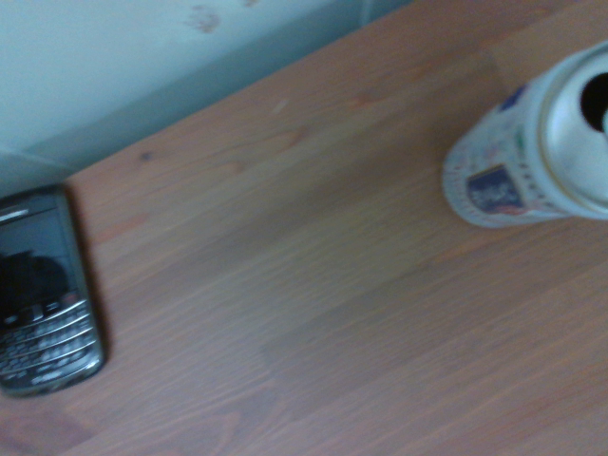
Let me know the depth of the spot at x=589, y=403. Roughly is fine. about 34 centimeters
I'd like to know the distance between the phone at pixel x=43, y=290 and the spot at x=499, y=354. Roughly is fine. about 27 centimeters
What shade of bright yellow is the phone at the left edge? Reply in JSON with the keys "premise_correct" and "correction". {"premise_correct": false, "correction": "The phone is dark, mostly black, not bright yellow."}
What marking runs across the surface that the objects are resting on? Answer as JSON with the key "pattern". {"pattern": "wood grain"}
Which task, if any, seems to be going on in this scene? No clear task; objects just resting
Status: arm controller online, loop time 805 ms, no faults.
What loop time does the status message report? The reported loop time is 805 ms.
Depth of the spot at x=249, y=404 from the viewer? Roughly is fine. about 35 centimeters
